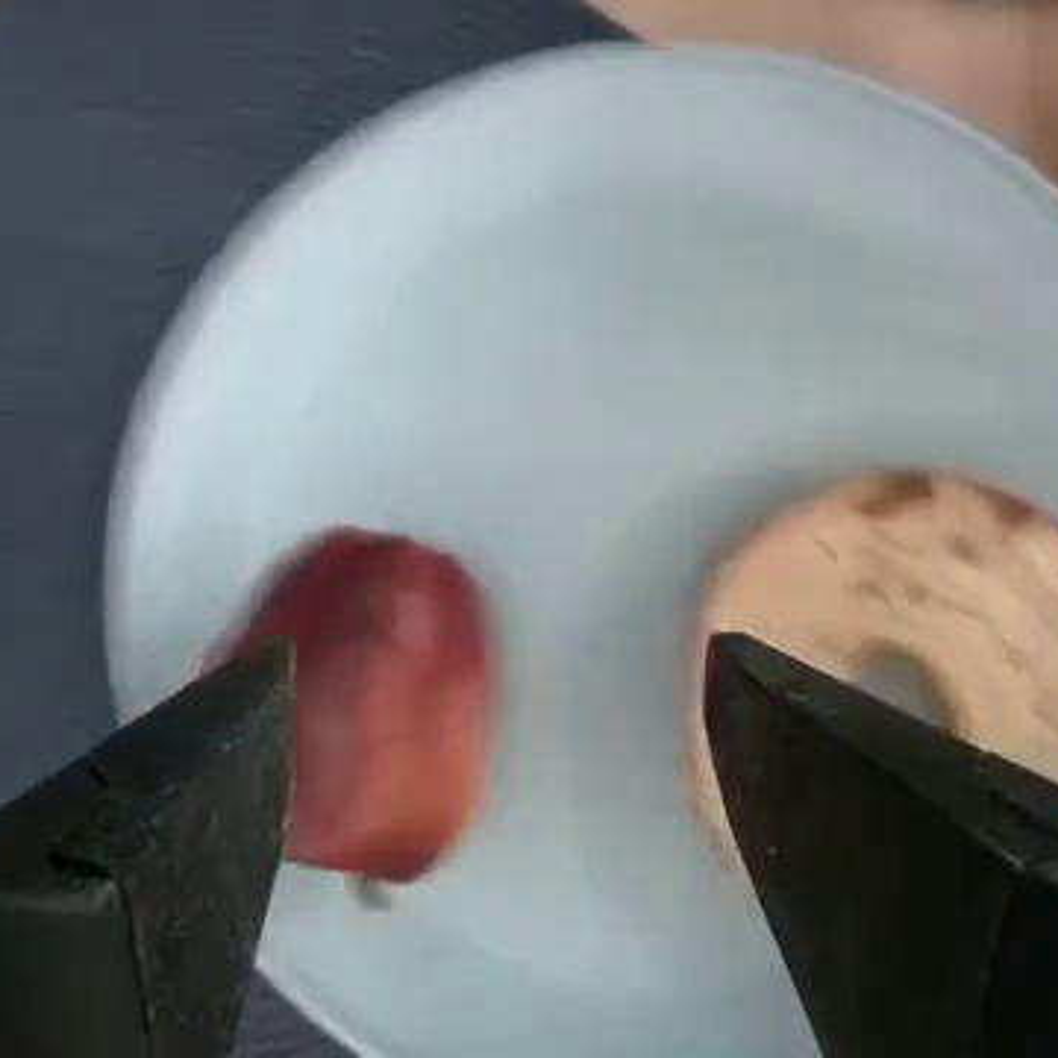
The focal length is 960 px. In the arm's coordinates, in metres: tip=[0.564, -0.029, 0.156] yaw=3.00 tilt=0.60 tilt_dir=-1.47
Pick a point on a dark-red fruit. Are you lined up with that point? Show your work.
Dark-red fruit: at (374, 745)
Spot straight below the gripper: (566, 716)
Error right in the image: about -0.036 m
Error up in the image: about -0.007 m
Image right, in the arm's axes = (cos(yaw), sin(yaw)) = (cos(3.00), sin(3.00)) = (-0.990, 0.141)
Image up, in the arm's axes = (-sin(yaw), cos(yaw)) = (-0.141, -0.990)
Move = error right * image right + error up * image up = -0.036 * (-0.990, 0.141) + (-0.007) * (-0.141, -0.990) = (0.037, 0.002) m
Target = tip + move = (0.564, -0.029) + (0.037, 0.002) = (0.601, -0.027) m
Distance to move = sqrt(0.037^2 + 0.002^2) = 0.037 m
Lined up (within 0.02 m)? 0.037 >= 0.02, so no
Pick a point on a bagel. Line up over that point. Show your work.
Bagel: at (933, 636)
Spot straight below the gripper: (566, 716)
Error right in the image: about 0.083 m
Error up in the image: about 0.016 m
Image right, in the arm's axes = (cos(yaw), sin(yaw)) = (cos(3.00), sin(3.00)) = (-0.990, 0.141)
Image up, in the arm's axes = (-sin(yaw), cos(yaw)) = (-0.141, -0.990)
Move = error right * image right + error up * image up = 0.083 * (-0.990, 0.141) + 0.016 * (-0.141, -0.990) = (-0.084, -0.004) m
Target = tip + move = (0.564, -0.029) + (-0.084, -0.004) = (0.480, -0.033) m
Distance to move = sqrt((-0.084)^2 + (-0.004)^2) = 0.084 m
Lined up to begin with (within 0.02 m)? 0.084 >= 0.02, so no
